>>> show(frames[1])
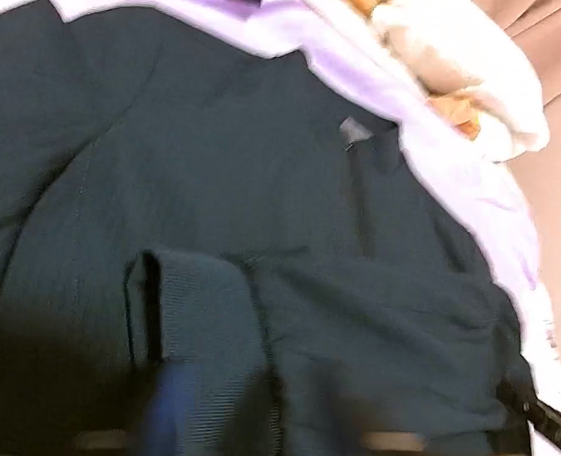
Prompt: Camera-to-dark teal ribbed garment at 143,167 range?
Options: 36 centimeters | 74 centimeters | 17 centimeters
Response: 17 centimeters

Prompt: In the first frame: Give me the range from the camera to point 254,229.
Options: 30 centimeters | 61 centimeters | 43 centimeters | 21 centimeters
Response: 21 centimeters

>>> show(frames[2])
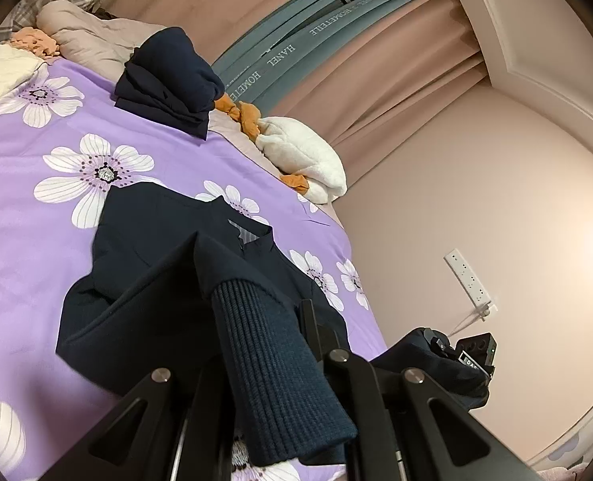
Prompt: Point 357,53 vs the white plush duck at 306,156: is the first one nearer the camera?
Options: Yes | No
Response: No

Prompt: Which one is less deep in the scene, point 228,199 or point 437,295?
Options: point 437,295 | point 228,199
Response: point 228,199

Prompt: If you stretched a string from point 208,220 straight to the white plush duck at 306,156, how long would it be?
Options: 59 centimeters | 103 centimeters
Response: 59 centimeters

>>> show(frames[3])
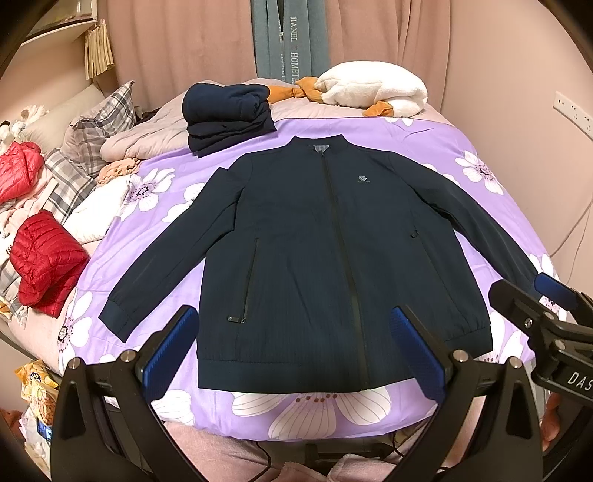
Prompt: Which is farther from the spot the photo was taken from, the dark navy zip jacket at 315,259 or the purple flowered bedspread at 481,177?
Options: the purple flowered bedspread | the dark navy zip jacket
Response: the purple flowered bedspread

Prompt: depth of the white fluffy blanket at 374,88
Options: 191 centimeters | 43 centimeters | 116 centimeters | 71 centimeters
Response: 71 centimeters

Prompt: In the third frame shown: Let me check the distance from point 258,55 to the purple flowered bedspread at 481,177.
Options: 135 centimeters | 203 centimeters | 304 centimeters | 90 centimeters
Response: 135 centimeters

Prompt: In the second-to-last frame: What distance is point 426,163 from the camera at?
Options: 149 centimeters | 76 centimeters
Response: 149 centimeters

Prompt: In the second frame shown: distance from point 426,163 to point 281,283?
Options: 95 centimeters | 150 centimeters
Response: 150 centimeters

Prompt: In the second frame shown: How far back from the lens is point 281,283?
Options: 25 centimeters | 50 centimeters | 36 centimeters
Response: 50 centimeters

